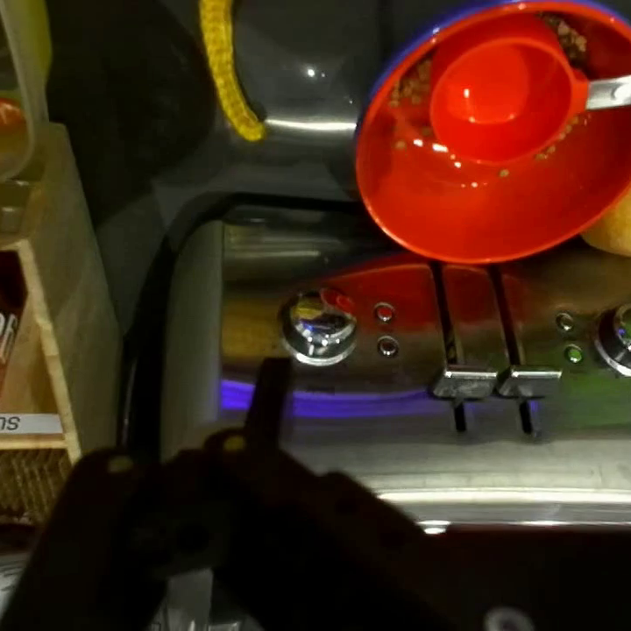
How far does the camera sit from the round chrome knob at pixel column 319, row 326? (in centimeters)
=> 28.9
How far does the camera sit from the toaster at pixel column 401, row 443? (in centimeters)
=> 28.4
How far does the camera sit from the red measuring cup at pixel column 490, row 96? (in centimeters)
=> 30.3
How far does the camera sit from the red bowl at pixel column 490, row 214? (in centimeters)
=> 34.4
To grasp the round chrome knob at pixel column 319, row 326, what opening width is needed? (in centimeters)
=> 3.4
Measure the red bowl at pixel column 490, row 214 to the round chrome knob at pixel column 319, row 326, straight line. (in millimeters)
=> 120
